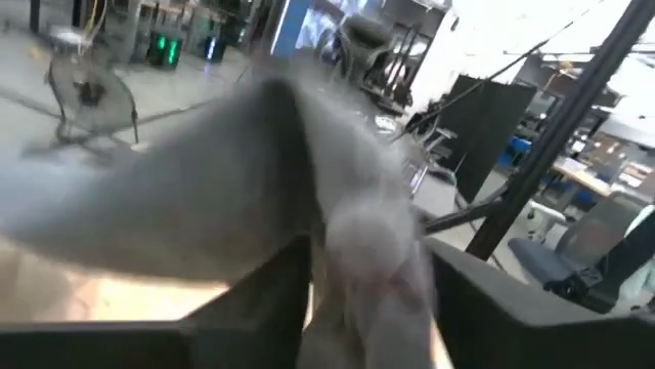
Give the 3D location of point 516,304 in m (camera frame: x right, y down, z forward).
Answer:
(0.034, 0.022, 0.061)

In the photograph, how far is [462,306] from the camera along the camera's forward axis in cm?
7.7

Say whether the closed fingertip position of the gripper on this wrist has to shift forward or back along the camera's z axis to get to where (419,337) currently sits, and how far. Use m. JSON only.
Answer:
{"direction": "back", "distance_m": 0.030}

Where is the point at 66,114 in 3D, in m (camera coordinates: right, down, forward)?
(-1.847, -0.514, 2.291)

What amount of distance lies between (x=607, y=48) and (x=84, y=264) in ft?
2.28

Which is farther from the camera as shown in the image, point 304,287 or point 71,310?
point 71,310

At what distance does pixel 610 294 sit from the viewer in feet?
2.10

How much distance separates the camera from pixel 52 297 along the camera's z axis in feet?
0.95

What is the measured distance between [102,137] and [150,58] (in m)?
2.42

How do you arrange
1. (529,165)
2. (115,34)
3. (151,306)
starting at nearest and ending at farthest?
(151,306) → (529,165) → (115,34)

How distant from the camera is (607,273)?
643 mm

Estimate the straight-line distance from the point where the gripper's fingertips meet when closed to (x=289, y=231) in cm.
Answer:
2.7

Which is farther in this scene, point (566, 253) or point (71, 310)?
point (566, 253)

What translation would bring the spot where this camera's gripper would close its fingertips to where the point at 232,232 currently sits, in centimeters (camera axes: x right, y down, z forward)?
(-4.6, -0.3, 1.2)

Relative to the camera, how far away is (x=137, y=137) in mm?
2518

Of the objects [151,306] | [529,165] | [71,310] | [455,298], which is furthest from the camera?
[529,165]

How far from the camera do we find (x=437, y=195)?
3.601ft

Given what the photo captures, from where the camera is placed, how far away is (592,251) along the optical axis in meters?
2.07

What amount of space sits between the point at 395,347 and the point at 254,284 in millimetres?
38

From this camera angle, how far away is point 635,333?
0.04 meters

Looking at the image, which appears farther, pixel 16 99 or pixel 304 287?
pixel 16 99

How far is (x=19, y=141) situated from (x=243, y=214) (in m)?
2.67

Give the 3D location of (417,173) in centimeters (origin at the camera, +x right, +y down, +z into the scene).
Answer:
(30.8, -5.0, 117.6)

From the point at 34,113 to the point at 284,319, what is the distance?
3.15m

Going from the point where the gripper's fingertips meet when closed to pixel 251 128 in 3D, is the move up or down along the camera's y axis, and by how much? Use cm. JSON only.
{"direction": "up", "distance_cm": 3.9}

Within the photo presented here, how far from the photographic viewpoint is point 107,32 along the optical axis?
150.08 inches

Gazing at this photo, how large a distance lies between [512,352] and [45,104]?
11.062 feet
